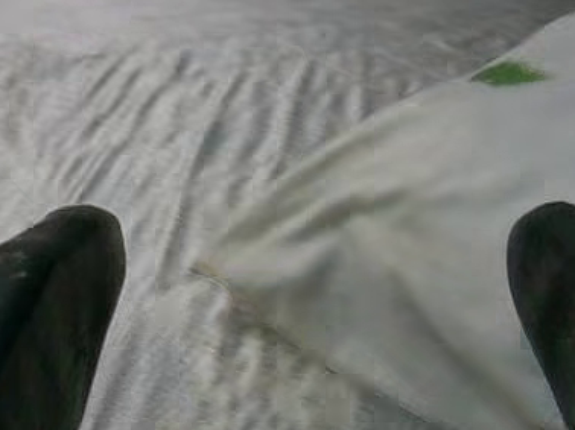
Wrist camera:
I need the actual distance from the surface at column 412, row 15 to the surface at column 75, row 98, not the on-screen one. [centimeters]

53 cm.

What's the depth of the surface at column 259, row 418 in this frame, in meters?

0.32 m.

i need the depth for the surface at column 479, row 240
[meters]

0.29 m.

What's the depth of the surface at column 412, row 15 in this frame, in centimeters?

91 cm.

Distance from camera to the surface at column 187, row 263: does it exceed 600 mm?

No.

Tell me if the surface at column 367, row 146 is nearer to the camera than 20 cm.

No.

